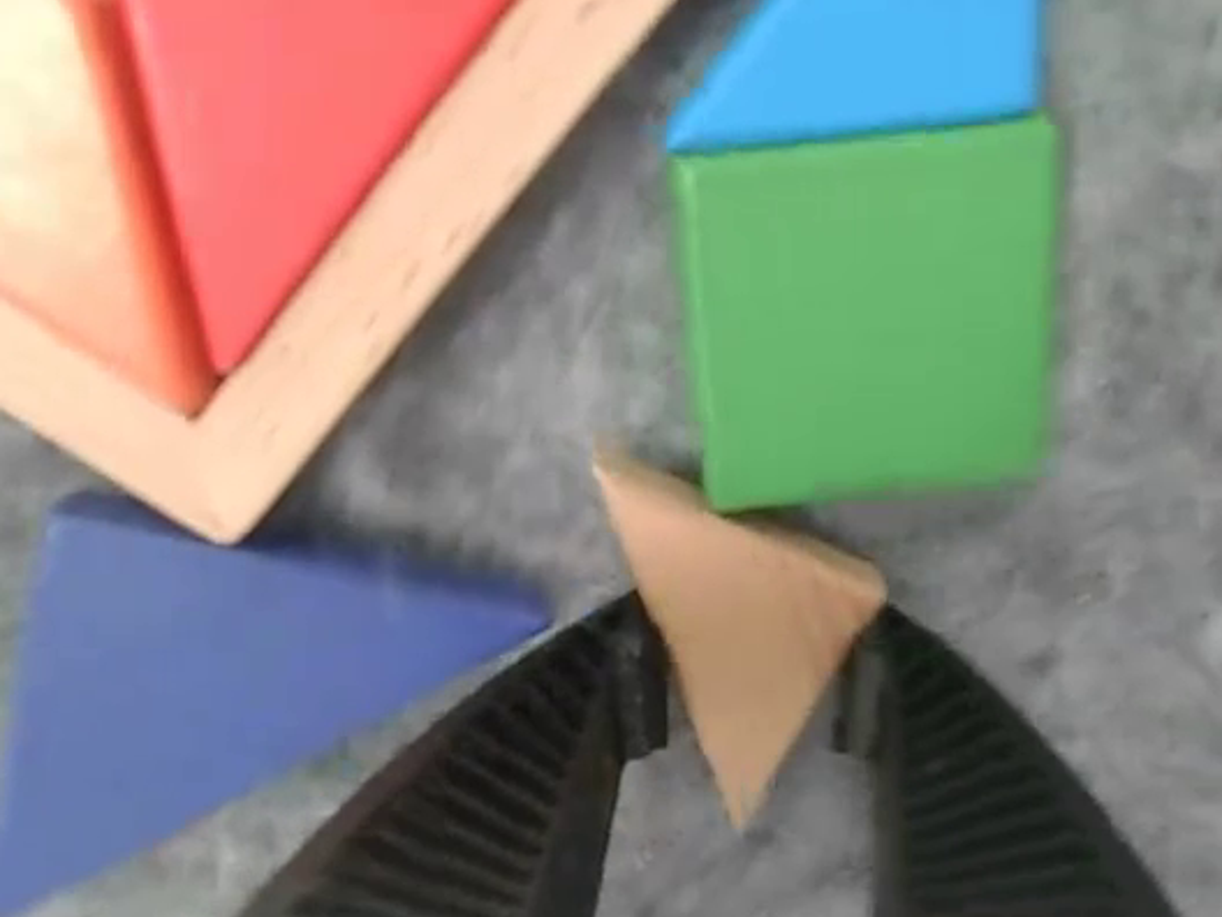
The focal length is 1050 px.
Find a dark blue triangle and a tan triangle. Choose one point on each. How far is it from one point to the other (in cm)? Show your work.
Dark blue triangle: at (209, 644), depth ≈ 11.5 cm
Tan triangle: at (741, 600), depth ≈ 11.8 cm
Offset across the image ≈ 5.8 cm
Depth offset = 11.8 − 11.5 = 0.3 cm
Straight-line distance = √(offset across the image² + depth offset²) = √(5.8² + 0.3²) = 5.8 cm
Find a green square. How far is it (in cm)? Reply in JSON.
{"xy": [869, 309], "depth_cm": 11.1}
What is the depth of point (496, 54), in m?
0.095
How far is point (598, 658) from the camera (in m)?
0.113
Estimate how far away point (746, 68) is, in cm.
10.1
